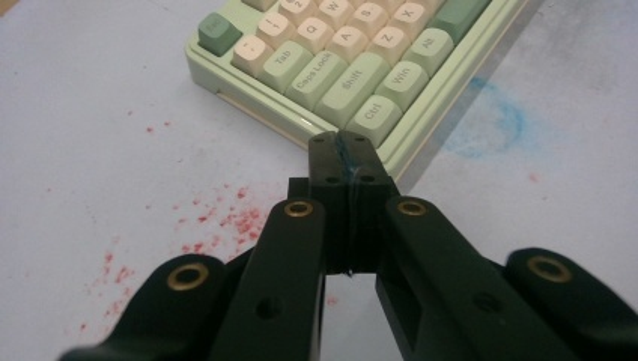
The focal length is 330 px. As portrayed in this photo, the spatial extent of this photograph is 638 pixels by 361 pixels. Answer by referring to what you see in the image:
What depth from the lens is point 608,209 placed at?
14.0 cm

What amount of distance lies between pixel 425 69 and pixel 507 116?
0.050 m

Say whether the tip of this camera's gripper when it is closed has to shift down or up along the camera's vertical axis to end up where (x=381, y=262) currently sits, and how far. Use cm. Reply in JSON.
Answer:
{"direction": "down", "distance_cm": 2.6}

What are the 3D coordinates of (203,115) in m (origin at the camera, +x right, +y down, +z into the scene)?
(-0.072, -0.041, 0.203)

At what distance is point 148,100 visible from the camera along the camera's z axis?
0.218 metres

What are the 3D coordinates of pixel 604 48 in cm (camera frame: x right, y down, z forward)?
(14.9, -6.9, 17.0)

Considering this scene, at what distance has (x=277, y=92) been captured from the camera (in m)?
0.168

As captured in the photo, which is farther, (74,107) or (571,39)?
(74,107)

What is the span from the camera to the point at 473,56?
0.161 metres

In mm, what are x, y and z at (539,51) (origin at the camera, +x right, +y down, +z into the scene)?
(120, -71, 177)

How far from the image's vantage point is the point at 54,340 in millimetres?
161

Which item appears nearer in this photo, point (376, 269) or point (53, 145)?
point (376, 269)

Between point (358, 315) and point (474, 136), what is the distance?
104 mm

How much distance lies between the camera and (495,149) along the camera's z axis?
0.160 metres

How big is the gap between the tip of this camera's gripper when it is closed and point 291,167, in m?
0.072

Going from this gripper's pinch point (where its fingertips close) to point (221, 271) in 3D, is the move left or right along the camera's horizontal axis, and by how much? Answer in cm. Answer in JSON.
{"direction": "left", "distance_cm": 2.4}

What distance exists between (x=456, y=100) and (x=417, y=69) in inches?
1.48

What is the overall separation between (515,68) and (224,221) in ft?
0.578

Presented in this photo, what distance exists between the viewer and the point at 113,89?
0.748 feet

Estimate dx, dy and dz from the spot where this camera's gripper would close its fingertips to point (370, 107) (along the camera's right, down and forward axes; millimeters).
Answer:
(19, -29, 41)

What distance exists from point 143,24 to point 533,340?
30.1 centimetres

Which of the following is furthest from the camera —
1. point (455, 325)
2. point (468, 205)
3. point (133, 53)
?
point (133, 53)

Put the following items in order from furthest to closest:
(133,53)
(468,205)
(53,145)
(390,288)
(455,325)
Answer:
1. (133,53)
2. (53,145)
3. (468,205)
4. (390,288)
5. (455,325)

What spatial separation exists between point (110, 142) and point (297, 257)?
0.653 feet

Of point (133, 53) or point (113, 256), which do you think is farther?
point (133, 53)

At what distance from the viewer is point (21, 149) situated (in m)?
0.220

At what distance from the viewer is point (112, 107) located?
221 mm
